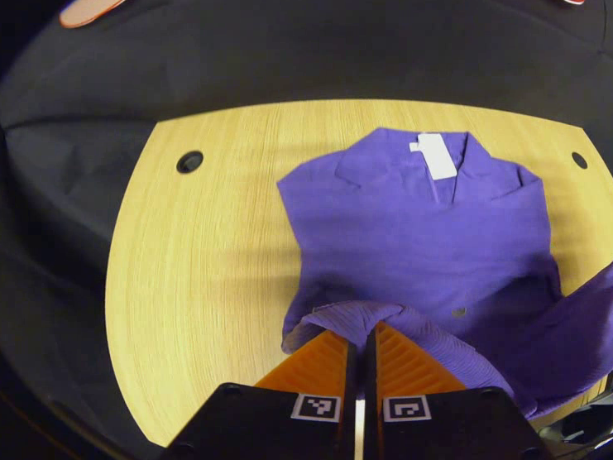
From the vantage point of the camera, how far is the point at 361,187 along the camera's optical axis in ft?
1.26

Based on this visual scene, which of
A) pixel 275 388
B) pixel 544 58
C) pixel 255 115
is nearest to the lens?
pixel 275 388

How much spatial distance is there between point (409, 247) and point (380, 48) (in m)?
0.35

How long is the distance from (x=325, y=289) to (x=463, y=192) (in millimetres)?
269

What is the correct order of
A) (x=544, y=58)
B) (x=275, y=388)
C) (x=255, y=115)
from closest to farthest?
(x=275, y=388) → (x=544, y=58) → (x=255, y=115)

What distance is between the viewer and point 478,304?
0.28m

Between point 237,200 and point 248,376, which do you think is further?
point 237,200

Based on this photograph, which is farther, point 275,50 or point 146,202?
point 146,202

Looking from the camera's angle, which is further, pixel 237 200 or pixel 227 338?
pixel 237 200

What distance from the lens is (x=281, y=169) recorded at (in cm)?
42.8

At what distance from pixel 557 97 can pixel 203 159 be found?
0.76 metres

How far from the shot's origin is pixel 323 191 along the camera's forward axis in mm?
390

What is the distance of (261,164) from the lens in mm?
438

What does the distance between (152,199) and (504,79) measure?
70.8cm

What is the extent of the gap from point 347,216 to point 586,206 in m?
0.51

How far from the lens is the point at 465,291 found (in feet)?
0.96

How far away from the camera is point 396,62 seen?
0.34 meters

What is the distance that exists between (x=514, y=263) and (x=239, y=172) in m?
0.47

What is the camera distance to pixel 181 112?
47.4 cm

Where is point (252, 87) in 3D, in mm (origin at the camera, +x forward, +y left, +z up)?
(422, 114, 296)

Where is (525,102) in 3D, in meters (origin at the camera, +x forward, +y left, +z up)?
(0.364, -0.464, 0.325)

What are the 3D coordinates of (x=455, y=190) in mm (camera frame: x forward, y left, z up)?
(359, -228, 69)

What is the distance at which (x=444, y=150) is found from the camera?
1.284 feet
